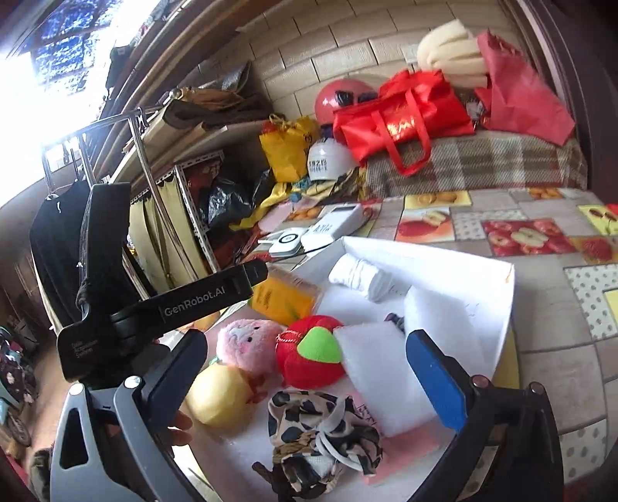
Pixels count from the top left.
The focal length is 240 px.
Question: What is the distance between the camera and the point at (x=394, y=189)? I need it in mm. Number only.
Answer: 658

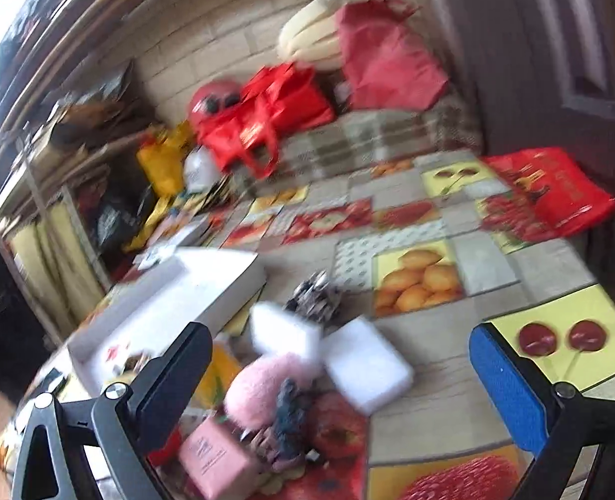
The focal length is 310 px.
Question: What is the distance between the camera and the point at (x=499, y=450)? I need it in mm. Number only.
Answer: 140

